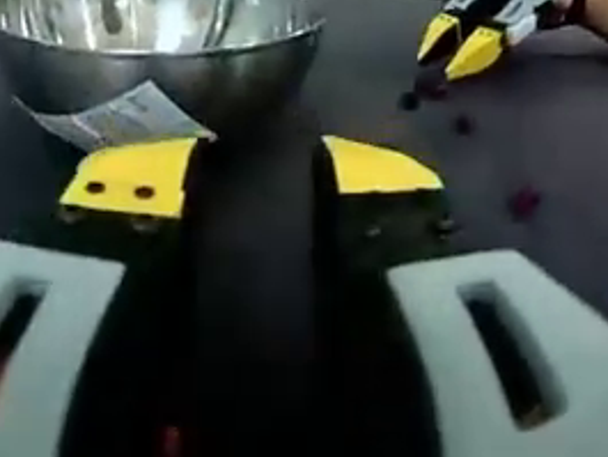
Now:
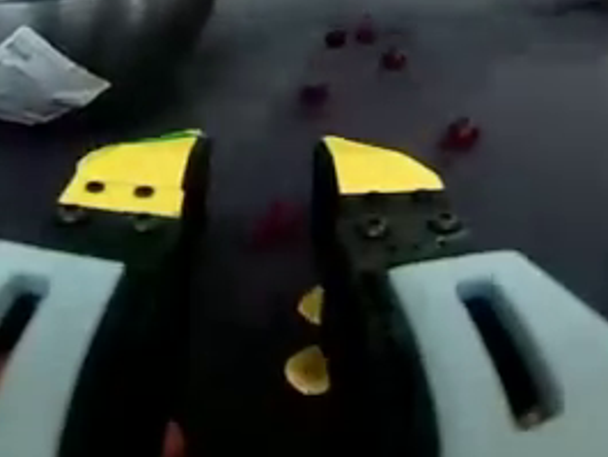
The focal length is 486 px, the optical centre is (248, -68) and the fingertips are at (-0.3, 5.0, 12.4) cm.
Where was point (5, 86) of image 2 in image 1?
[115, 131]
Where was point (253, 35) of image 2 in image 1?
[329, 84]
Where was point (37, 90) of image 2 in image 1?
[147, 137]
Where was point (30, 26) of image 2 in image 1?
[151, 82]
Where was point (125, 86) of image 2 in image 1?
[229, 137]
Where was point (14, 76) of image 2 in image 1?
[127, 124]
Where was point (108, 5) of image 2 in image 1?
[217, 67]
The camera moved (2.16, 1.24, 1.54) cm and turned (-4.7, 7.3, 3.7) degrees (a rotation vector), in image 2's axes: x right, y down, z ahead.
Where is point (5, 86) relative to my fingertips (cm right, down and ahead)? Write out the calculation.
Same point in image 1: (115, 131)
Lens distortion: too large to triangulate
Estimated depth ≈ 17.9 cm
Right of the camera ≈ -10.2 cm
Down from the camera ≈ 6.5 cm
Offset = (right, down, depth) - fingertips = (-10.2, 6.5, 17.9) - (-0.3, 5.0, 12.4) = (-9.9, 1.5, 5.5) cm
Between the fingers? no
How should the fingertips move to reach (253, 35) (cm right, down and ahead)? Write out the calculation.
Same point in image 1: (329, 84)
Lens distortion: too large to triangulate
Estimated depth ≈ 38.4 cm
Right of the camera = (x - centre x) · depth / focal length = (253 - 248) · 38.4 / 486 = 0.4 cm
Down from the camera = (y - centre y) · depth / focal length = (35 - (-68)) · 38.4 / 486 = 8.1 cm
Offset = (right, down, depth) - fingertips = (0.4, 8.1, 38.4) - (-0.3, 5.0, 12.4) = (0.7, 3.1, 26.0) cm
Between the fingers? no
